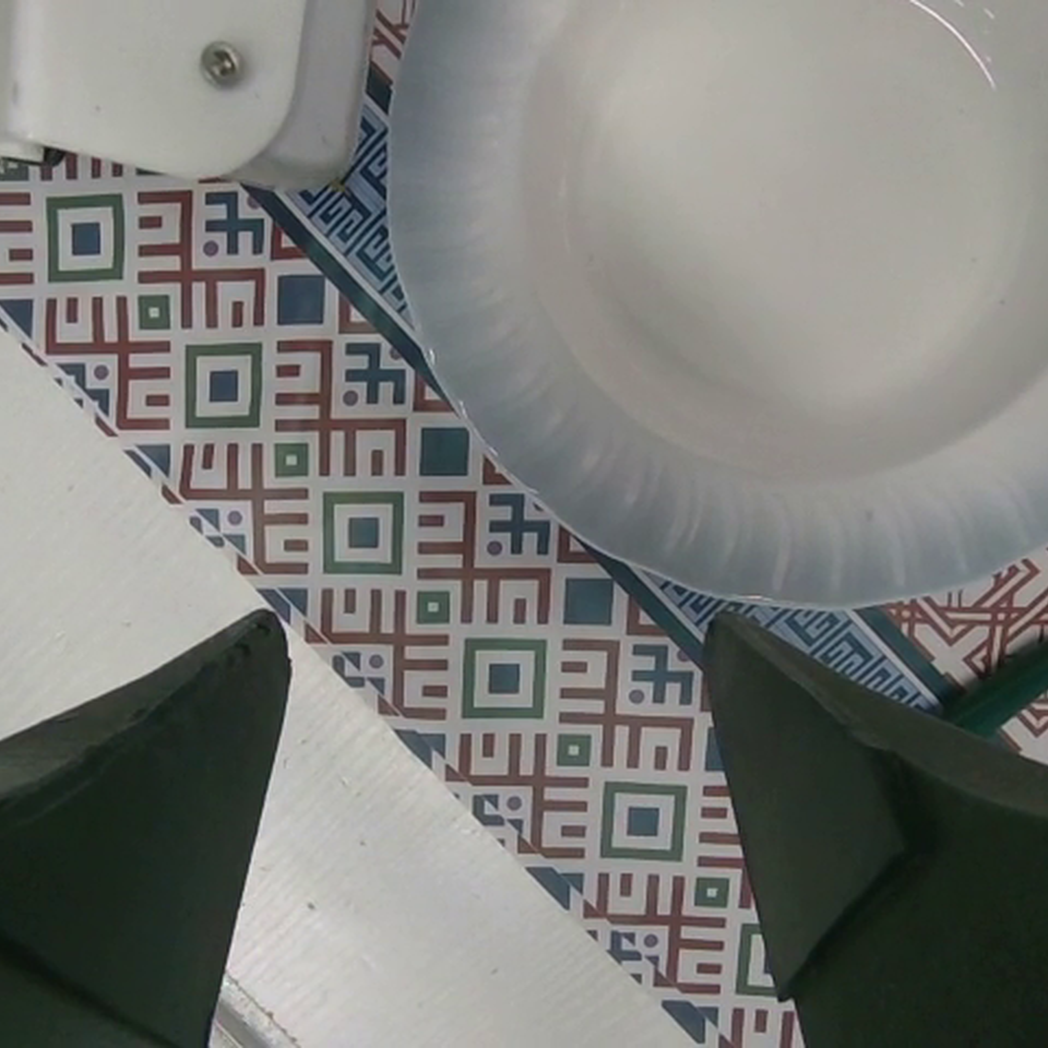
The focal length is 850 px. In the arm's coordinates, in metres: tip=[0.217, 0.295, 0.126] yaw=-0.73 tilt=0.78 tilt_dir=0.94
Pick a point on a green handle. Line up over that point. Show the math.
Green handle: at (1029, 675)
Where the gripper would land: (537, 551)
Error right in the image ≈ 0.139 m
Error up in the image ≈ -0.033 m
Image right, in the arm's axes = (cos(yaw), sin(yaw)) = (cos(-0.73), sin(-0.73)) = (0.745, -0.667)
Image up, in the arm's axes = (-sin(yaw), cos(yaw)) = (0.667, 0.745)
Move = error right × image right + error up × image up = 0.139 × (0.745, -0.667) + (-0.033) × (0.667, 0.745) = (0.082, -0.117) m
New position = tip + move = (0.217, 0.295) + (0.082, -0.117) = (0.299, 0.178) m
Distance to move = √(0.082² + (-0.117)²) = 0.143 m
Already lined up (within 0.02 m)? 0.143 ≥ 0.02, so no
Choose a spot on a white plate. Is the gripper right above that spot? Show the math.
White plate: at (811, 293)
Where the gripper would land: (537, 551)
Error right in the image ≈ 0.074 m
Error up in the image ≈ 0.073 m
Image right, in the arm's axes = (cos(yaw), sin(yaw)) = (cos(-0.73), sin(-0.73)) = (0.745, -0.667)
Image up, in the arm's axes = (-sin(yaw), cos(yaw)) = (0.667, 0.745)
Move = error right × image right + error up × image up = 0.074 × (0.745, -0.667) + 0.073 × (0.667, 0.745) = (0.104, 0.005) m
New position = tip + move = (0.217, 0.295) + (0.104, 0.005) = (0.321, 0.300) m
Distance to move = √(0.104² + 0.005²) = 0.104 m
Lined up (within 0.02 m)? 0.104 ≥ 0.02, so no
